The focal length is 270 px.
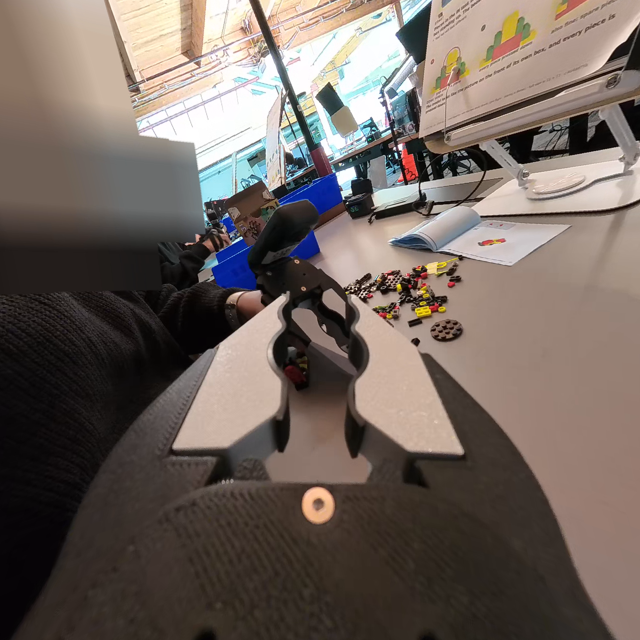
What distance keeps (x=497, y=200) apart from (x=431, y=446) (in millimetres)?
579

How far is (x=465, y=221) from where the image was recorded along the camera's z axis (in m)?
0.45

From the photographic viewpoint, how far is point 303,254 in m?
0.72

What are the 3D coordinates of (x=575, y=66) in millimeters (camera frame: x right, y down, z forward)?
(275, -273, 289)

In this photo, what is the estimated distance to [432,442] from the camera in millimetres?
65

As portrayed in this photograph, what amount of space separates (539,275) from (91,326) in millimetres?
458

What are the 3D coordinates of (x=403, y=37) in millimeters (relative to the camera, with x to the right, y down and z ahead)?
(492, -1658, 1574)

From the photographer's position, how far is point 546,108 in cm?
31.1

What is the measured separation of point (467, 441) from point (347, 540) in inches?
1.49

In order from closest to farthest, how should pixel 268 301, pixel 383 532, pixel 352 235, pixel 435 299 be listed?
pixel 383 532
pixel 268 301
pixel 435 299
pixel 352 235

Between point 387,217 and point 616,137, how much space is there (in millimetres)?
427

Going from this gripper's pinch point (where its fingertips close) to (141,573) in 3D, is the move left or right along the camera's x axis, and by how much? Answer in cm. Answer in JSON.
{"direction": "left", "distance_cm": 2.8}

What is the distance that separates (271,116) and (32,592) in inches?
69.37

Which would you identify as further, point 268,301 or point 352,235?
point 352,235

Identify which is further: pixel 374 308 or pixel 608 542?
pixel 374 308

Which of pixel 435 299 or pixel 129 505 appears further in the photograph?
pixel 435 299

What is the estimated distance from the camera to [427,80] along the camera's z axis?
0.45 metres

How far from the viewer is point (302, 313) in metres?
0.29

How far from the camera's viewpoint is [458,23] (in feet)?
1.29

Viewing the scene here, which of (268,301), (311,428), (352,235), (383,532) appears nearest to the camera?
(383,532)

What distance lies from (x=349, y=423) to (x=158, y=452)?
1.90 inches

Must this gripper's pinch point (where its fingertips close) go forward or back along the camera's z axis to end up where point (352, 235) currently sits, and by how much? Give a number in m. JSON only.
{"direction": "forward", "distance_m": 0.570}

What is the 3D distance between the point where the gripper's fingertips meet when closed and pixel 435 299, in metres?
0.24

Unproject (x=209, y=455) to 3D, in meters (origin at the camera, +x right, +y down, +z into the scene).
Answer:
(-0.026, 0.031, 0.062)

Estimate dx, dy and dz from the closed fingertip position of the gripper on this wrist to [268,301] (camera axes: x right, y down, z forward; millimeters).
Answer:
(-55, -6, 136)

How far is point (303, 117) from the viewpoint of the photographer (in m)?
1.64

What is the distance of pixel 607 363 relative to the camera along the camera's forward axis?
0.646ft
